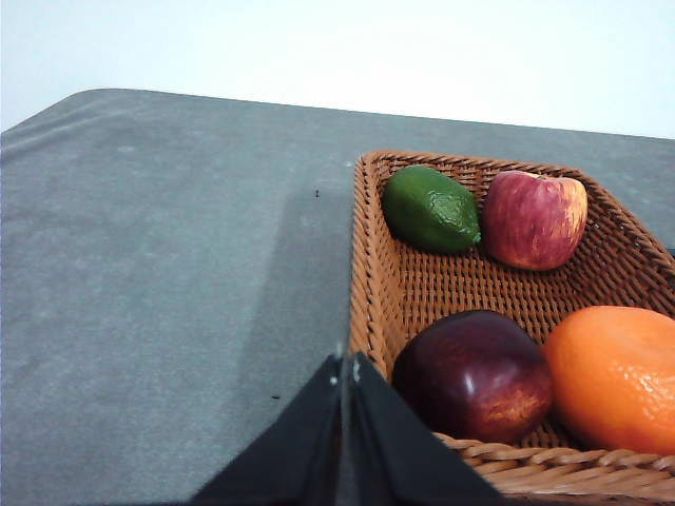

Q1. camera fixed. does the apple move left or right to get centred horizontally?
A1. left

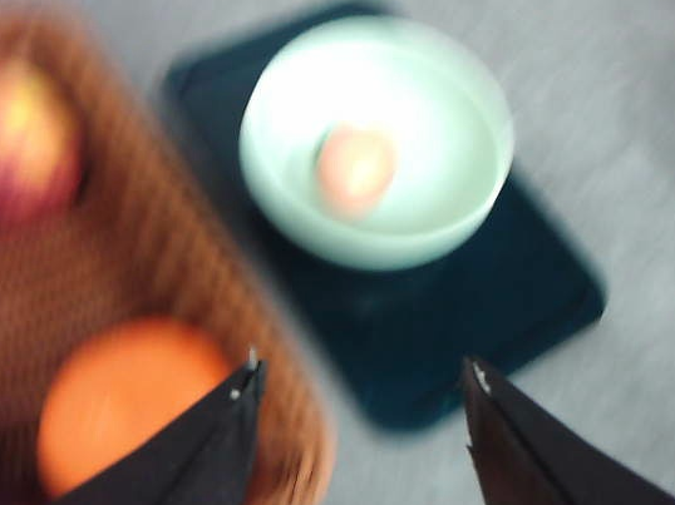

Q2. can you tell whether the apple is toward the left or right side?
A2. left

